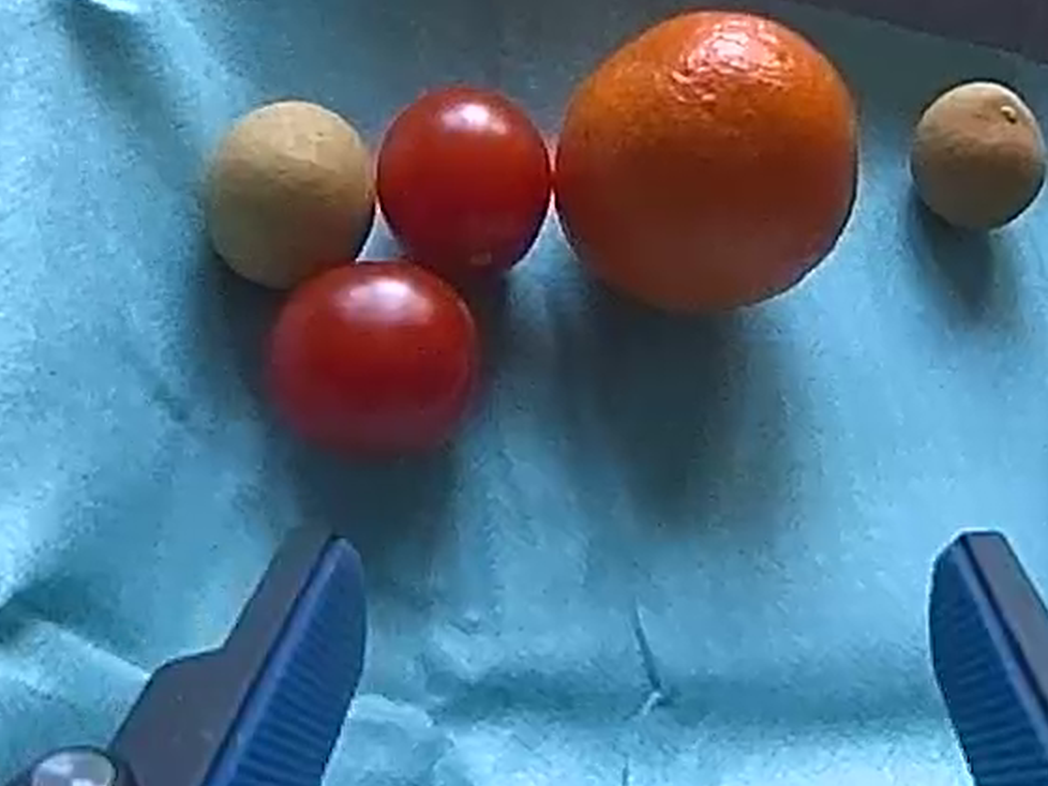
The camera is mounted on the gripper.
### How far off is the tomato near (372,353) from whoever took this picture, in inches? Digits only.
5.7

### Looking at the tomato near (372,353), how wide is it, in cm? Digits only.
2.8

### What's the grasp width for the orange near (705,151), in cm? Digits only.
4.3

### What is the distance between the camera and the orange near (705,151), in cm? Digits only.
15.5

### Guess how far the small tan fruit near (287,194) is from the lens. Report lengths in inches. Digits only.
6.0

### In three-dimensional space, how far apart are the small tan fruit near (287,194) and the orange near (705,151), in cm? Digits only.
5.7

